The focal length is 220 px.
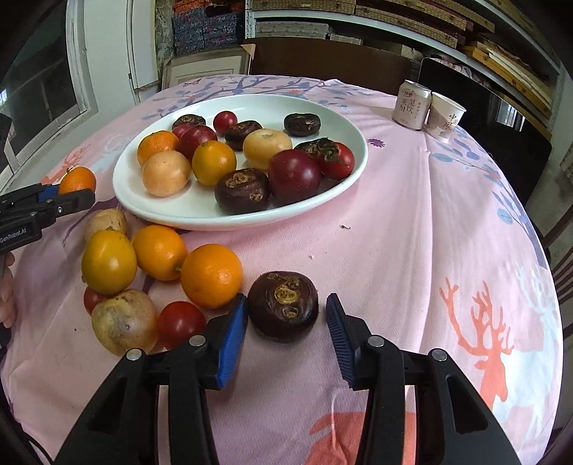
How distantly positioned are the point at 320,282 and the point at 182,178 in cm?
13.8

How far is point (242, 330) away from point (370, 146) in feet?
0.864

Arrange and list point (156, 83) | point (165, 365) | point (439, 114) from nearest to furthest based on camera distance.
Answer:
point (165, 365)
point (439, 114)
point (156, 83)

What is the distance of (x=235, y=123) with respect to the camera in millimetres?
228

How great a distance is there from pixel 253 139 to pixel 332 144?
0.070 meters

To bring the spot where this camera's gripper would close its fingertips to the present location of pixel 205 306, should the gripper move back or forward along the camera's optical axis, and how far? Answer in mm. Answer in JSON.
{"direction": "back", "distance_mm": 20}

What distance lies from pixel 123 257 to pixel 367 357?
0.126 m

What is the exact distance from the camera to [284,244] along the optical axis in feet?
0.509

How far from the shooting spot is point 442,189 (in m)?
0.204

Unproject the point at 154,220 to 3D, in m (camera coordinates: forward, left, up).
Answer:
(0.120, 0.084, 0.015)

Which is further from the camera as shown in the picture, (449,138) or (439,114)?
(449,138)

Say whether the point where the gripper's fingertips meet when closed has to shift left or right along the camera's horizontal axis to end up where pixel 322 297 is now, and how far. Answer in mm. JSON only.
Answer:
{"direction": "right", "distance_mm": 20}

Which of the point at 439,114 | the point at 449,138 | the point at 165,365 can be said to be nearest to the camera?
the point at 165,365

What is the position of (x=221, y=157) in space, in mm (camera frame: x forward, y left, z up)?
(158, 52, 67)

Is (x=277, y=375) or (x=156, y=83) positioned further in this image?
(x=156, y=83)

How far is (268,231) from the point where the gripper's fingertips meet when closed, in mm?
57

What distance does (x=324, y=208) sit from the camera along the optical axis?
17.8cm

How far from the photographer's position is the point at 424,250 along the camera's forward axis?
152 millimetres

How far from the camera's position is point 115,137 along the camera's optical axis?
0.270 m

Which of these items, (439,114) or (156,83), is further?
(156,83)

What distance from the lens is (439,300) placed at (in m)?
0.126

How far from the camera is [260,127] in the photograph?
0.700ft

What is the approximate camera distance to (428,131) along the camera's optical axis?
1.044ft

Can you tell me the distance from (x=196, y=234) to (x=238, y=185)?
5.0 centimetres

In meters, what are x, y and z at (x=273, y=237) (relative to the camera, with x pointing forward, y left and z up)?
(0.157, 0.010, 0.005)

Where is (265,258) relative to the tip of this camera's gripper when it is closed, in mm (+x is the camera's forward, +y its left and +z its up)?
(18, 16, 27)

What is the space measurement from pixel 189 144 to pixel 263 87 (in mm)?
369
